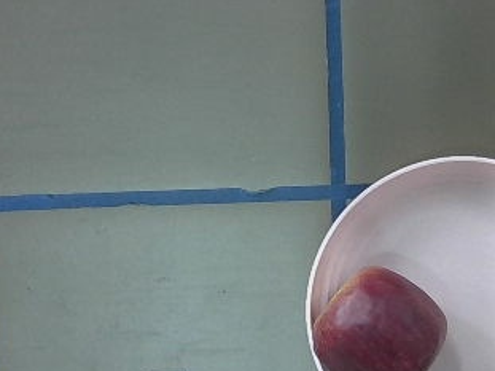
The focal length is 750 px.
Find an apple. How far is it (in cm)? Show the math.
Position in the image: (381, 328)
Edge pixels: (331, 298), (425, 369)
Size in the image = sqrt((425 - 331)^2 + (369 - 298)^2) = 118 px
True size: about 6.8 cm
Distance from the camera = focal length * true size / size in the image = 750 * 6.8 / 118 = 43.2 cm
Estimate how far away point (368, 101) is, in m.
0.49
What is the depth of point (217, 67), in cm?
48.1
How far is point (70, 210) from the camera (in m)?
0.49
